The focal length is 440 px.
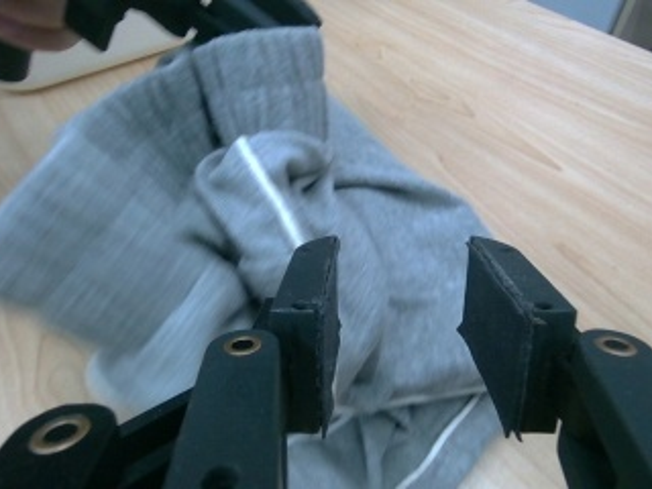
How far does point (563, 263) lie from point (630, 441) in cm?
19.3

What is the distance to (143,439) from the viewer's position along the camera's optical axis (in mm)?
64

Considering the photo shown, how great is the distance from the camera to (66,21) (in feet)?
0.602

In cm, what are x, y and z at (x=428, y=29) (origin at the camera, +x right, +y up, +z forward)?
(9.1, 19.0, 38.2)

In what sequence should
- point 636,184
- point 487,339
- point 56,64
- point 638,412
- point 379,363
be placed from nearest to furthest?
1. point 638,412
2. point 487,339
3. point 379,363
4. point 636,184
5. point 56,64

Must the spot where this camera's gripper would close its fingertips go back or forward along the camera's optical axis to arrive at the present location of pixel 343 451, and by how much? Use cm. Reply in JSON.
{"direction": "forward", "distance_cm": 5.5}

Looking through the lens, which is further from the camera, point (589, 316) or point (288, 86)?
point (589, 316)

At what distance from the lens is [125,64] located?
0.362m

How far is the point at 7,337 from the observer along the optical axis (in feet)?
0.700

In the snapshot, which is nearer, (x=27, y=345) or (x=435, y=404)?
(x=435, y=404)

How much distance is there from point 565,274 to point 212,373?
20.5 centimetres

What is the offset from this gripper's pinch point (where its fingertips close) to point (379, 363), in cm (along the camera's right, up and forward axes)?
(0.1, -3.8, 5.3)

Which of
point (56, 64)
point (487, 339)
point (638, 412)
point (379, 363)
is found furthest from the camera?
point (56, 64)

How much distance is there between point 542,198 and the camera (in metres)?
0.248

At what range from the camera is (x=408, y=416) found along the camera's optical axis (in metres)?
0.170

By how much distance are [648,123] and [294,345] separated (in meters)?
0.331

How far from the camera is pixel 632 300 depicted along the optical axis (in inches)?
7.97

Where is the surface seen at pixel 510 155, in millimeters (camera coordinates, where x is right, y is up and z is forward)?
(118, 57, 273)

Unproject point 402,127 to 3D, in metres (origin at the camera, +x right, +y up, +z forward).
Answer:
(0.052, 0.079, 0.297)

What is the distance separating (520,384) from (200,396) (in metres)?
0.052

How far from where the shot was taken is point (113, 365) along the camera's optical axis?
15.5cm

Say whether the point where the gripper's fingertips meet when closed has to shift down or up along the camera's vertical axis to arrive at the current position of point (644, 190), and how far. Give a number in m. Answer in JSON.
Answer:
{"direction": "up", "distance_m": 0.039}

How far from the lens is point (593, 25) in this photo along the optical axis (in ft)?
4.270

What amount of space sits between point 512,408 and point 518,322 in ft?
0.052

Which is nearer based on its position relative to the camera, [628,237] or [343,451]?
[343,451]

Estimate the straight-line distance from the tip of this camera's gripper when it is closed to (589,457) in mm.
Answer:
59
